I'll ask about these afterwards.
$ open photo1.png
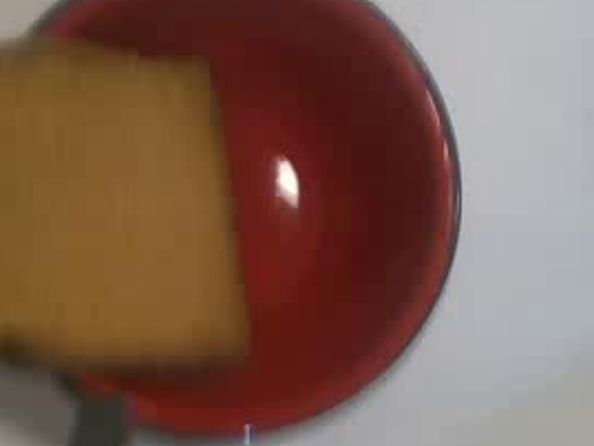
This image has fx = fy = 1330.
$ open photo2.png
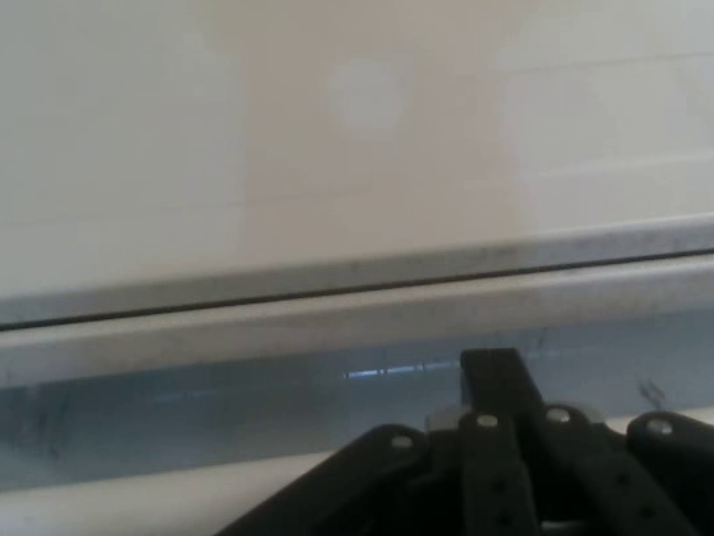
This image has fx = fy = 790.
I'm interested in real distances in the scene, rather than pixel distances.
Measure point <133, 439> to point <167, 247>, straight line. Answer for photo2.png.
Close to 30.3 centimetres.
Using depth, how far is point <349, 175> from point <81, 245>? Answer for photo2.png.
roughly 7.2 centimetres
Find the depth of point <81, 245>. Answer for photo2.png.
Close to 20.4 centimetres.
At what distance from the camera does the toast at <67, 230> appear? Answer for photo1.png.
Somewhere near 39.7 centimetres.
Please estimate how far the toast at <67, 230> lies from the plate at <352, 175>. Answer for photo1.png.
About 12.0 centimetres apart.
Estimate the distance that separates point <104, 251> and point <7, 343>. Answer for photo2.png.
Somewhere around 4.1 centimetres.
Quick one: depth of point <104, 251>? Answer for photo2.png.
The camera is 20.3 centimetres from point <104, 251>.
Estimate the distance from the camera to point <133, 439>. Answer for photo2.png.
Its depth is about 47.5 centimetres.
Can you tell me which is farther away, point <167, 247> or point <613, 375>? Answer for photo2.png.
Point <613, 375>, it's more distant.
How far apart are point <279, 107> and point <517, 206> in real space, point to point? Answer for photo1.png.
9.3 centimetres or so.
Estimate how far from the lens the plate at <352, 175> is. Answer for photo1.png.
Roughly 47.5 centimetres from the viewpoint.
